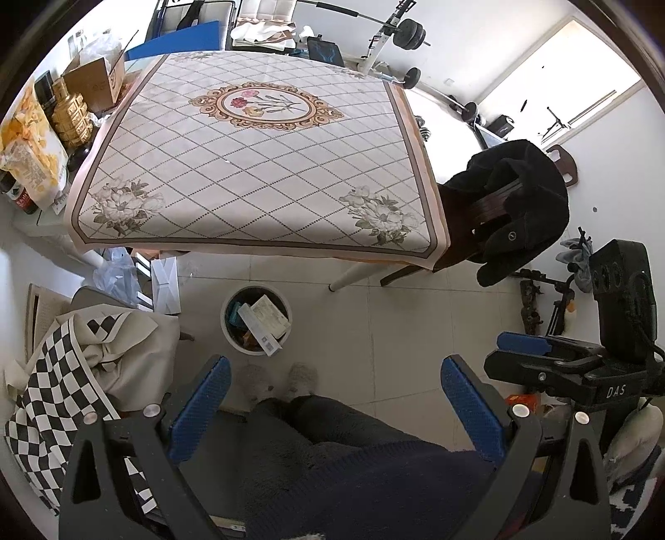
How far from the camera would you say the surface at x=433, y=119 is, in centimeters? 208.6 centimetres
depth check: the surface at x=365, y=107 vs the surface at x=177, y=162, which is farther the surface at x=365, y=107
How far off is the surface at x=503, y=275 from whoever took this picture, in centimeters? 102.3 centimetres
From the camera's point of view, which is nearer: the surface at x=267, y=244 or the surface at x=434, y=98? the surface at x=267, y=244
